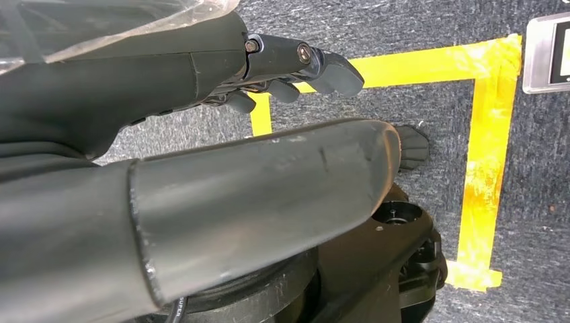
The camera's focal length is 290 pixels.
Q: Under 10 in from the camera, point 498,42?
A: no
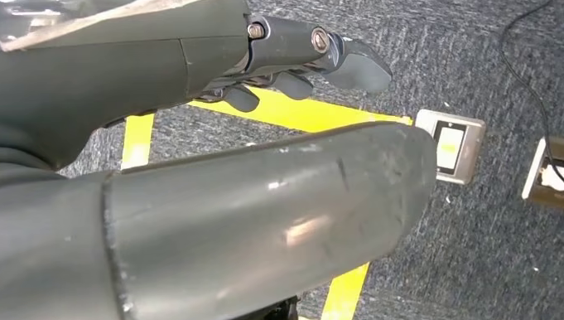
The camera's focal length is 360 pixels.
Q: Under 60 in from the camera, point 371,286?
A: yes
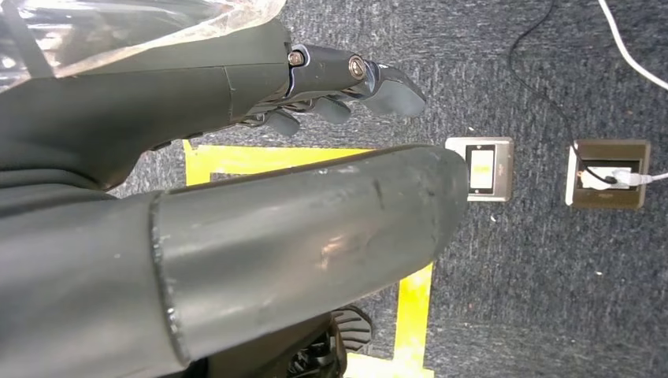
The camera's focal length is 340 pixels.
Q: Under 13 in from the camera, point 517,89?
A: no
